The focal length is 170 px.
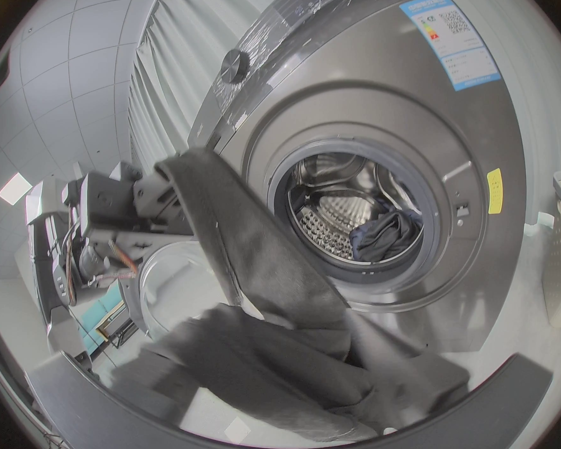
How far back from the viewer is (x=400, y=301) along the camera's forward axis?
273 millimetres

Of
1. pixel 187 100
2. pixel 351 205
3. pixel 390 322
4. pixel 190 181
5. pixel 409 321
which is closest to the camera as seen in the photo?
pixel 190 181

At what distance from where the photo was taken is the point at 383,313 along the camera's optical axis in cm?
31.5

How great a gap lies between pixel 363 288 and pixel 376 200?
0.293m

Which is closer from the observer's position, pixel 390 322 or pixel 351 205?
pixel 390 322

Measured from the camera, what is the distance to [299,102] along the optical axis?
19.6 cm

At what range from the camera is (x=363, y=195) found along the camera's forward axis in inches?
19.44

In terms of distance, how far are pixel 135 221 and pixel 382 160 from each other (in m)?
0.258

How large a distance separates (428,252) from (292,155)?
0.263 meters

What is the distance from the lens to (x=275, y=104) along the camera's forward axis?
21.1cm

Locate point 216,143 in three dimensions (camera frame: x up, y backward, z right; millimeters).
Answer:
(183, -336, -145)

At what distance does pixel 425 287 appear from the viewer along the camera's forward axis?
221 mm

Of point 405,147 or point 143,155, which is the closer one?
point 405,147

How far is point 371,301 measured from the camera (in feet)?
1.064

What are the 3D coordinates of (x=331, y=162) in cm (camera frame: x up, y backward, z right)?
(20.2, -50.4, 16.5)

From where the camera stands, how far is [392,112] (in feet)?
0.460

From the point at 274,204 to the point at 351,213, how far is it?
0.349 m

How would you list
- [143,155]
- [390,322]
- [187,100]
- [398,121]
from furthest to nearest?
[143,155] → [187,100] → [390,322] → [398,121]

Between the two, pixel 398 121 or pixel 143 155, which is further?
pixel 143 155

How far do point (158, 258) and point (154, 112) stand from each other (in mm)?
1864

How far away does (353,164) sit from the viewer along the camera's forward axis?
1.493 ft

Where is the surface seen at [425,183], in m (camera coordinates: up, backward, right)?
(0.050, -0.156, 0.176)

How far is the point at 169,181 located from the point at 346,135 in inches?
7.99
